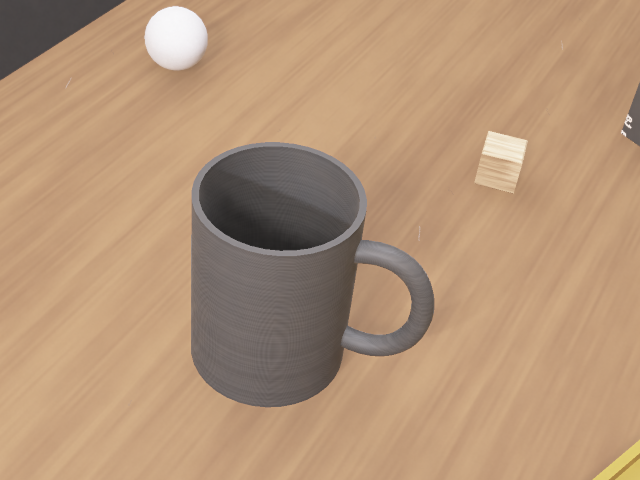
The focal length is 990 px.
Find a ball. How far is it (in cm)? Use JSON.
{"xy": [176, 38], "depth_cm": 61.0}
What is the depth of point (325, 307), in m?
0.413
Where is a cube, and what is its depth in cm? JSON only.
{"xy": [501, 162], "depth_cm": 56.4}
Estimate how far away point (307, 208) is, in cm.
45.4
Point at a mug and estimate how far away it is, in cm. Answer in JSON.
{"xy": [285, 298], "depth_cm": 39.9}
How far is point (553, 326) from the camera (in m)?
0.500
